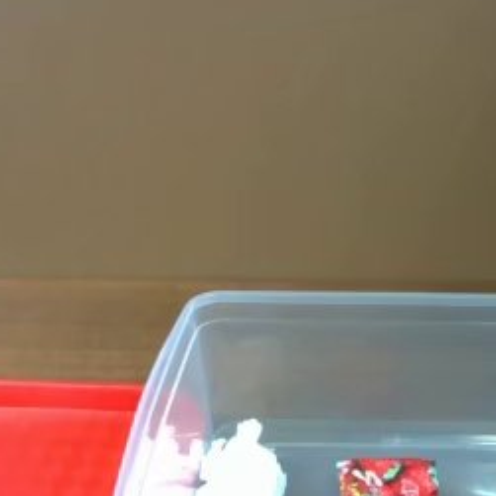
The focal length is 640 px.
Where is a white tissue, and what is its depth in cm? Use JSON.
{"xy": [242, 473], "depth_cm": 33.1}
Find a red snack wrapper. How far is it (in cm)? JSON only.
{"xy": [386, 483], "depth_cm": 35.5}
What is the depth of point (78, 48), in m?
0.550
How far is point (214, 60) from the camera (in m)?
0.551
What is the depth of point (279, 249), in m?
0.629
